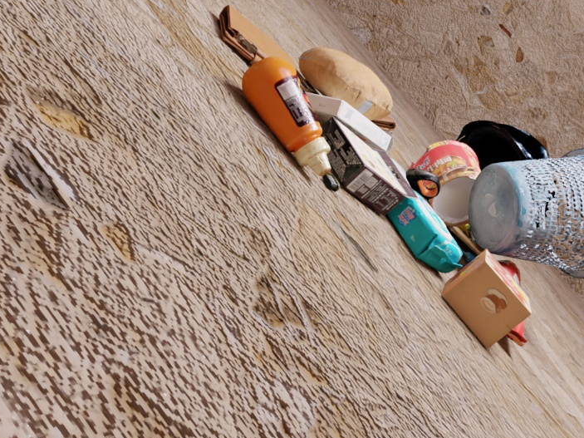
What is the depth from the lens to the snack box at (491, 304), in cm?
103.3
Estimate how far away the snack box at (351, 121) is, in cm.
112.6
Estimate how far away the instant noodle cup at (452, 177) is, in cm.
138.8
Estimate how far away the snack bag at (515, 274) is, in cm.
118.3
